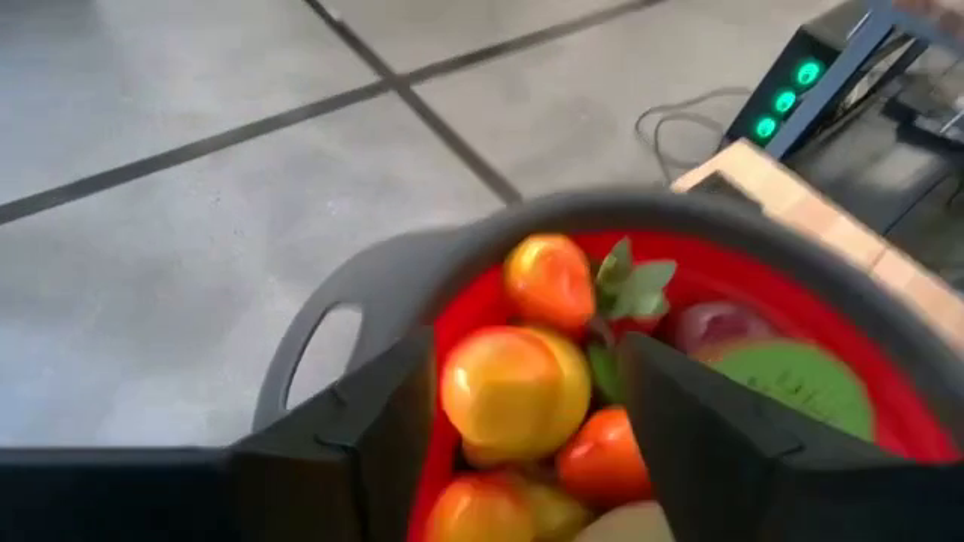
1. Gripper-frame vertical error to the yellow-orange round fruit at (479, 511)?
Jog 48 millimeters down.
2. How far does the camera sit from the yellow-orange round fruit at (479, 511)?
130 millimeters.
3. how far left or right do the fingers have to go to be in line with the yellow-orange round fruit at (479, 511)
About 12 millimeters left, I think.
